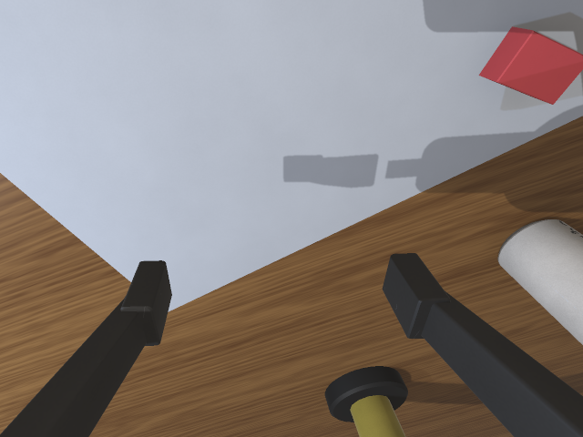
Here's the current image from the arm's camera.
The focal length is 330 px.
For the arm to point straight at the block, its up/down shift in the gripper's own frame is 0.055 m up.
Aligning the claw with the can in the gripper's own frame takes 0.204 m to the right and 0.074 m down.
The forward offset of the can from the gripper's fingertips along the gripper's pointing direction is 0.073 m.
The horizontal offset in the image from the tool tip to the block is 0.136 m to the right.
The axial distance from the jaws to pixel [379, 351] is 0.136 m.
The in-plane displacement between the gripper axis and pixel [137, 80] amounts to 0.063 m to the left and 0.049 m up.
